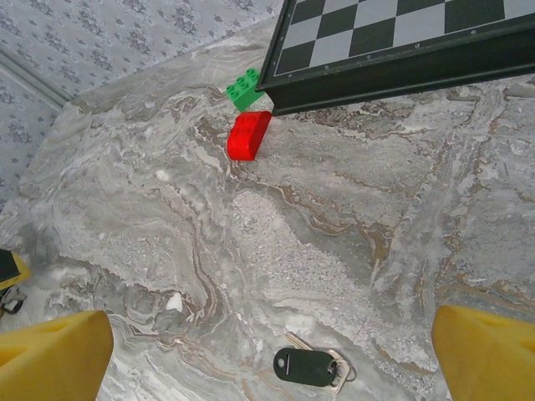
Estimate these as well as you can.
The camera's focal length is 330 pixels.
**If the checkerboard located at (x=393, y=38) were knocked straight sideways toward the closer of the photo's left and right edges, which edge would it head for, left or right? Format: JSON**
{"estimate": "right"}

**Going by the picture, should the checkerboard located at (x=393, y=38) be shifted right or left to make it less off-centre? Format: JSON**
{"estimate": "left"}

